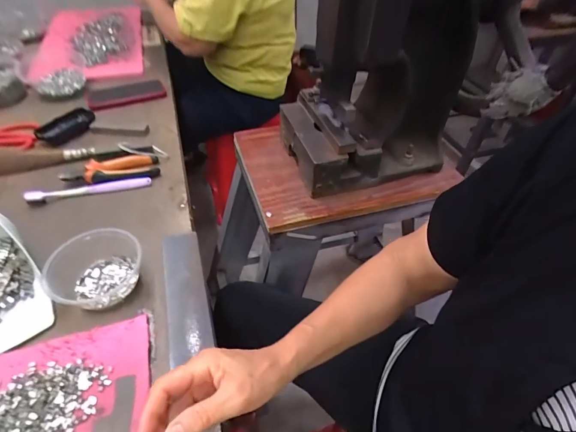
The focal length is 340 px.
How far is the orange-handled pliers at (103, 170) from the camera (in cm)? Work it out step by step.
Edge pixels: (59, 175), (159, 162)
Actual size parallel to the image plane ≈ 17.4 cm
Size in pixels = sqrt((159 - 59)^2 + (175 - 162)^2) = 101 px
Distance = focal length * actual size / size in pixels = 340 * 17.4 / 101 = 58.6 cm
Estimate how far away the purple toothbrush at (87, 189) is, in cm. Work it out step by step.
Edge pixels: (23, 198), (152, 181)
Actual size parallel to the image plane ≈ 21.3 cm
Size in pixels = sqrt((152 - 23)^2 + (198 - 181)^2) = 130 px
Distance = focal length * actual size / size in pixels = 340 * 21.3 / 130 = 55.7 cm
